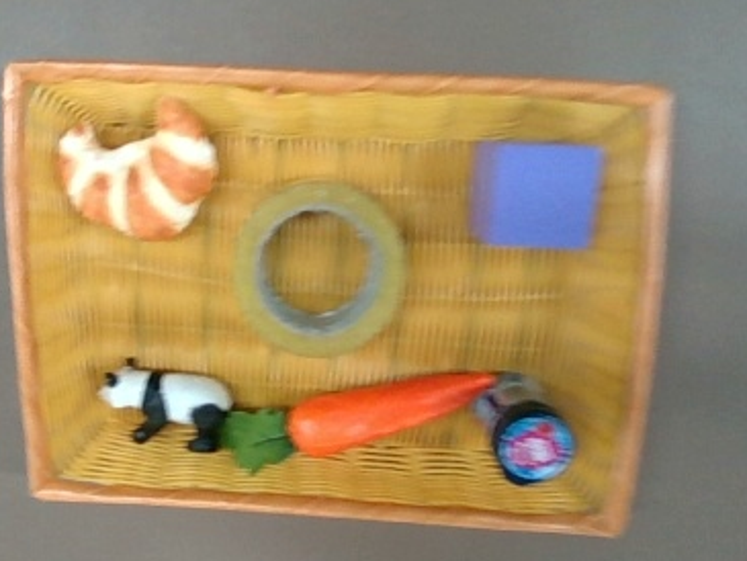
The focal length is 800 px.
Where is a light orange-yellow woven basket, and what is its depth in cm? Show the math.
Location: (567, 318)
Endpoints: (13, 280), (657, 311)
Size in the image = sqrt((657 - 13)**2 + (311 - 280)**2) = 645 px
Actual size ~ 39.9 cm
Distance = focal length * actual size / size in the image = 800 * 39.9 / 645 = 49.5 cm
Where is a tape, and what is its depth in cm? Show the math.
Location: (312, 334)
Endpoints: (319, 181), (319, 355)
Size in the image = 355 - 181 = 174 px
Actual size ~ 11.2 cm
Distance = focal length * actual size / size in the image = 800 * 11.2 / 174 = 51.5 cm
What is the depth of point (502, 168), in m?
0.468
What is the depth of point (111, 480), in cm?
54.4
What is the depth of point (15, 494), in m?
0.609
